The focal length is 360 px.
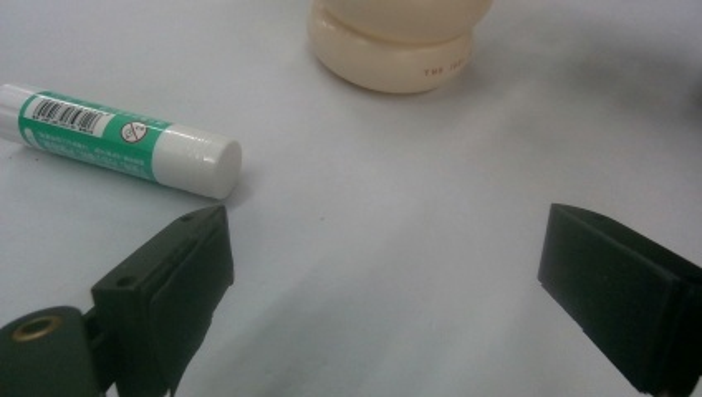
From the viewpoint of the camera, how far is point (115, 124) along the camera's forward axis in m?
0.139

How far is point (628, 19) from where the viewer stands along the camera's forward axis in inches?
12.55

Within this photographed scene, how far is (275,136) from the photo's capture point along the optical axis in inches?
7.03

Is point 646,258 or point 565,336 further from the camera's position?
point 565,336

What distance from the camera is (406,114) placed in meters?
0.201

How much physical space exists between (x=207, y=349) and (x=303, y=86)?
0.145 metres

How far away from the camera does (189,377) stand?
4.38 inches

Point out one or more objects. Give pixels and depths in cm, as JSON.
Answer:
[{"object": "glue stick", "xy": [116, 139], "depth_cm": 13.7}]

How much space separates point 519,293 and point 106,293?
139 millimetres

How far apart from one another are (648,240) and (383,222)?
0.095 m

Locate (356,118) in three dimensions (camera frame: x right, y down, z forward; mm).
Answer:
(4, -43, 194)

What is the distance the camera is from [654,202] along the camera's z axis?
184mm

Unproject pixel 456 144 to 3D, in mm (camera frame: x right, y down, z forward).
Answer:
(57, -28, 191)

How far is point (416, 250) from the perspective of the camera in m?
0.149

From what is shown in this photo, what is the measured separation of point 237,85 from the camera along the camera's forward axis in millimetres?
199

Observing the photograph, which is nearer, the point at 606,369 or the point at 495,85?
the point at 606,369

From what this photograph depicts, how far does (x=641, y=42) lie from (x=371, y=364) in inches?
13.62

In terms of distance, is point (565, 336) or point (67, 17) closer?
point (565, 336)
